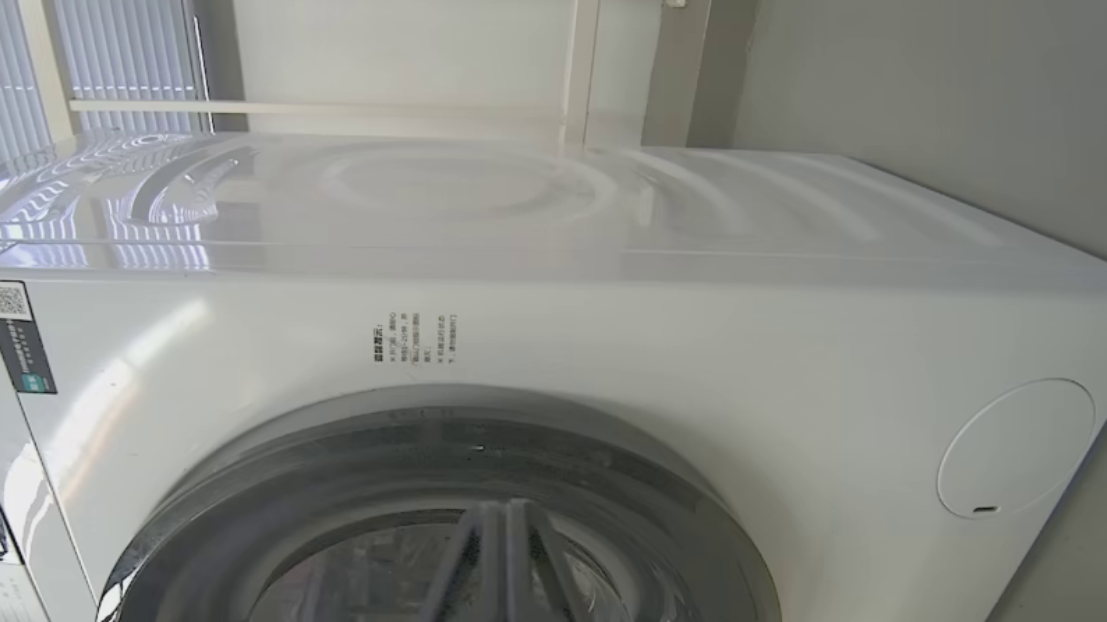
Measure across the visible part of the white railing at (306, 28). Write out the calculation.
Real size: about 79.4 cm
Opposite edges: (24, 28), (596, 28)
Size in the image = 596 - 24 = 572 px
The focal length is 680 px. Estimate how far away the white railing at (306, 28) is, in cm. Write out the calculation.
Distance = focal length * real size / size in the image = 680 * 79.4 / 572 = 94.4 cm
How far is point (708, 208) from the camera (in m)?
0.47
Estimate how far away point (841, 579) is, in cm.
46.4
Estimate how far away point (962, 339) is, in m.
0.37
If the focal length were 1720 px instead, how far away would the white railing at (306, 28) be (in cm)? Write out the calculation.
Distance = focal length * real size / size in the image = 1720 * 79.4 / 572 = 238.8 cm
